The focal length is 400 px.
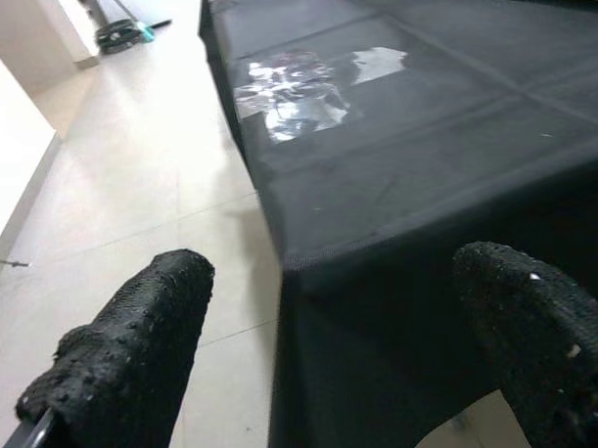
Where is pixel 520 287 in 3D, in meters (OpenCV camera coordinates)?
(0.041, 0.012, 0.074)

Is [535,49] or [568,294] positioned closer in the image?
[568,294]

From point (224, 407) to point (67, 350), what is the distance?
92.9 centimetres

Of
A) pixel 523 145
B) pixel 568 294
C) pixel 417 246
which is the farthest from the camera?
pixel 523 145

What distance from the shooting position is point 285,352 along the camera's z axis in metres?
0.177

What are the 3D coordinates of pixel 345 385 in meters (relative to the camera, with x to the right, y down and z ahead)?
(0.021, 0.073, 0.182)

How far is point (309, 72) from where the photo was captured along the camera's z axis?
1.044ft

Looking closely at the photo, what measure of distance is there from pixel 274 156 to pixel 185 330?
169 millimetres

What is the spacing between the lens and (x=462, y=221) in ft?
0.547

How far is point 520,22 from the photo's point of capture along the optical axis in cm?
29.5

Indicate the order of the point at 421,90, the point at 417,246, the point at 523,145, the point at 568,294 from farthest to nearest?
the point at 421,90 → the point at 523,145 → the point at 417,246 → the point at 568,294

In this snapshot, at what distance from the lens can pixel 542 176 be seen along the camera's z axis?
173mm

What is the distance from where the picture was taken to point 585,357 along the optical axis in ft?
0.191

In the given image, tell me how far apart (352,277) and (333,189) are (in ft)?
0.173

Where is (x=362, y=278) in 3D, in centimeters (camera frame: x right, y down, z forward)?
(2.6, 2.3, 16.6)

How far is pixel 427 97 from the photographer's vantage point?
0.810 feet

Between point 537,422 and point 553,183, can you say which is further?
point 553,183

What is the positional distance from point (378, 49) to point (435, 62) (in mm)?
57

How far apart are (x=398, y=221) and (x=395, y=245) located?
0.042 feet

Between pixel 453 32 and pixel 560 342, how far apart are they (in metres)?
0.309

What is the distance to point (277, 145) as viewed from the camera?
248 mm

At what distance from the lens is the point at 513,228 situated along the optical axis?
0.167 metres
